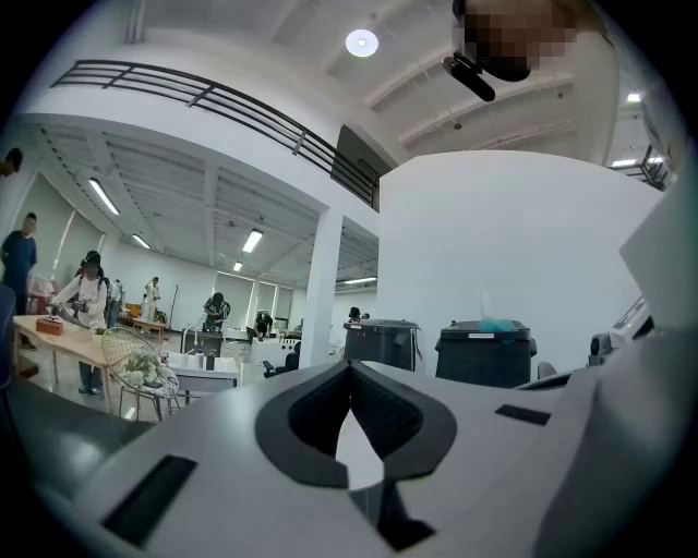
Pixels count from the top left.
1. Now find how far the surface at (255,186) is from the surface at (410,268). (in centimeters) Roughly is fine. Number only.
233
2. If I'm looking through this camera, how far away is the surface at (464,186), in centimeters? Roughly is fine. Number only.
170
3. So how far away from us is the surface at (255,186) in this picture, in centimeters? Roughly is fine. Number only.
186
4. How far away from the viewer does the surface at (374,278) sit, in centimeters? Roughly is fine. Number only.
455
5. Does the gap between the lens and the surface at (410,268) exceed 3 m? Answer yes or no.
no
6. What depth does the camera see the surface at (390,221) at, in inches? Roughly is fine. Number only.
97
